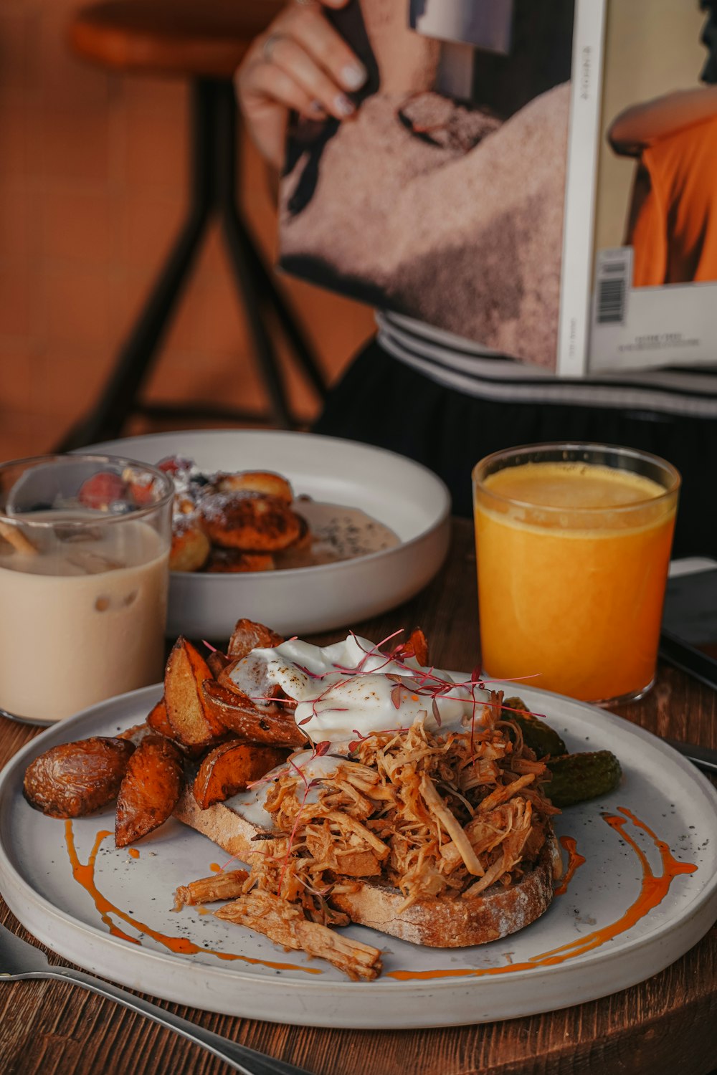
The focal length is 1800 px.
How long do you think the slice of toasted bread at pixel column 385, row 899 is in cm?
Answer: Approximately 12.6 cm.
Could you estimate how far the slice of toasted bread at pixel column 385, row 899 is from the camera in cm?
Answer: 61.5 cm, roughly.
